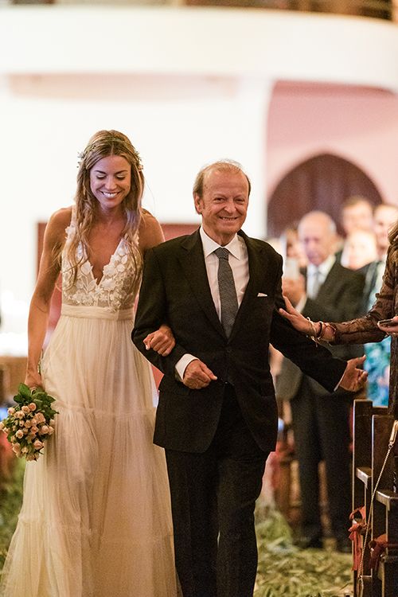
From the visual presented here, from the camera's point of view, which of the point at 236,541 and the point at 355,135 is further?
the point at 355,135

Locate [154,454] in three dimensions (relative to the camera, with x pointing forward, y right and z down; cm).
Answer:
(901, -20, 69)

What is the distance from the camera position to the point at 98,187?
8.58m

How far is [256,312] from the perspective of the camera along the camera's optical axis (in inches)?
312

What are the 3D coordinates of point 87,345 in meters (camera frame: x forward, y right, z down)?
(8.86, -0.48, 0.20)

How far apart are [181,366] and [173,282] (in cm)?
42

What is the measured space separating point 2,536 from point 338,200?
10.8m

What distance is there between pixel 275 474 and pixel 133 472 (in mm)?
5716

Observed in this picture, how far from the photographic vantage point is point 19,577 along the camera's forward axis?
341 inches

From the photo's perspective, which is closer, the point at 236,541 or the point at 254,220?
the point at 236,541

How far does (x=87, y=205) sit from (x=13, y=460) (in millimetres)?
7441

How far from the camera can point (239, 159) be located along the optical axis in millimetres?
21697

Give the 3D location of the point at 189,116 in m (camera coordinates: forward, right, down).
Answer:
(21.74, -0.11, -1.95)

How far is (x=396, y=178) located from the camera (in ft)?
73.6

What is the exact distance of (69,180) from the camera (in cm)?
2147

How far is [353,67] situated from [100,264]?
12.5 meters

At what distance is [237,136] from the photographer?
2182cm

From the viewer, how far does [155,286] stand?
794 centimetres

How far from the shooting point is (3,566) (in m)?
9.97

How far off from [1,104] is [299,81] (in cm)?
319

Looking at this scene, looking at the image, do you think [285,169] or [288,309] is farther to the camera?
[285,169]
